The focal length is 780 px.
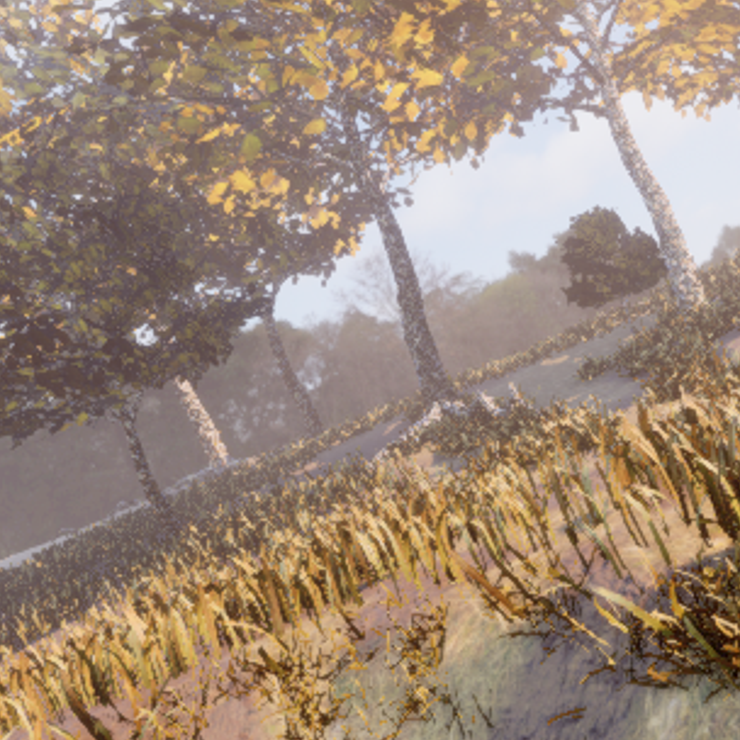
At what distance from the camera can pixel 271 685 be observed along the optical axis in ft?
34.8

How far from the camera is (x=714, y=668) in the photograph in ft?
19.7

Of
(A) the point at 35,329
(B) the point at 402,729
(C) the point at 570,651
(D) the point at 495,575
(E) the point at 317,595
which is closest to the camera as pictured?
(C) the point at 570,651

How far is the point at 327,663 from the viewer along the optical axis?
34.3ft

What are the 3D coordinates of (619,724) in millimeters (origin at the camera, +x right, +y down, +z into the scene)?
(2262, 3156, 6863)

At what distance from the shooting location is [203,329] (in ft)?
107

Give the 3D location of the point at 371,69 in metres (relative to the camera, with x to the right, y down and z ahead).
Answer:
(0.25, -13.71, 35.14)

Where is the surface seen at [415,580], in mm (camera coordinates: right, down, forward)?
(734, 3015, 11446)

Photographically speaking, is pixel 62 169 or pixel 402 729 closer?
pixel 402 729

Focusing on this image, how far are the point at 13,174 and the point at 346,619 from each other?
106 ft

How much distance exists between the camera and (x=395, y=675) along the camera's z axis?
9.76 m

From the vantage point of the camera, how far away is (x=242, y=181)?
145 ft

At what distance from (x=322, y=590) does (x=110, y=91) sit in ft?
99.1

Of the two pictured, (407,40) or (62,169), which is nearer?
(407,40)

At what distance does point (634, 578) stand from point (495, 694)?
2.06 m

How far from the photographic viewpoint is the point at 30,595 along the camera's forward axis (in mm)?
39371

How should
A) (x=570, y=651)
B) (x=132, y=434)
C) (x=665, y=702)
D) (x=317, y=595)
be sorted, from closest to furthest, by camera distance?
(x=665, y=702), (x=570, y=651), (x=317, y=595), (x=132, y=434)

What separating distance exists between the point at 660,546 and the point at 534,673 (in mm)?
1975

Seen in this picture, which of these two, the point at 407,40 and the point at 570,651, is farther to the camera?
the point at 407,40

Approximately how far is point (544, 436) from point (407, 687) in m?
13.4

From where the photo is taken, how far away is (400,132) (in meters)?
39.0

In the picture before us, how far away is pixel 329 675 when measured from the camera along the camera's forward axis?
33.5ft

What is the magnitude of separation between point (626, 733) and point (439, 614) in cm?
358
